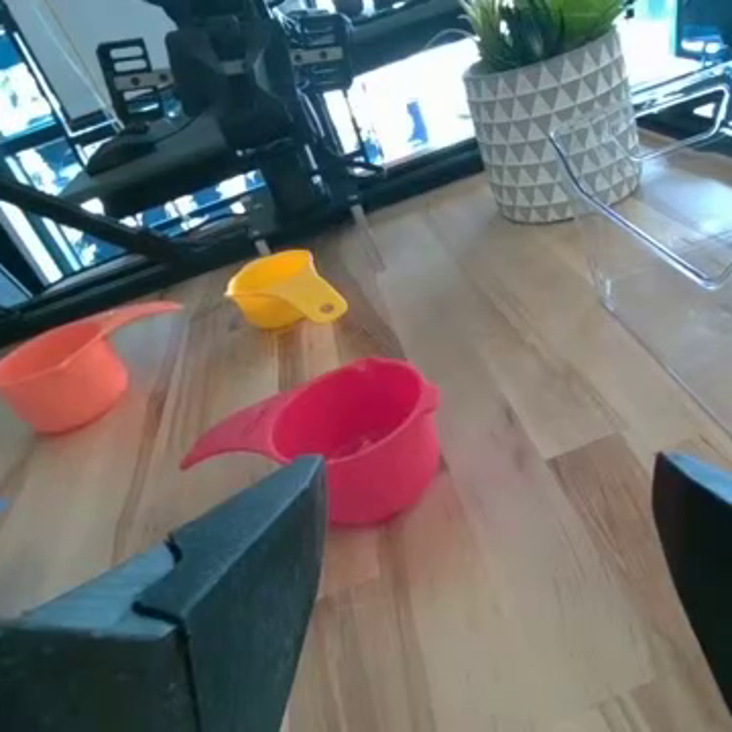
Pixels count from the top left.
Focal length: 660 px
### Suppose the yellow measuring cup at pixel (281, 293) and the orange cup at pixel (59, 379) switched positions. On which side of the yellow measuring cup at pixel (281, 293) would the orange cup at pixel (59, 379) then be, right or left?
Right.

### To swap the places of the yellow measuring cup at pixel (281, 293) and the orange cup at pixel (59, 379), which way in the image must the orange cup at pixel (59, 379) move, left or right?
Right.

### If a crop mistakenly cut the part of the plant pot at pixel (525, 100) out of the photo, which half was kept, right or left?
Left.

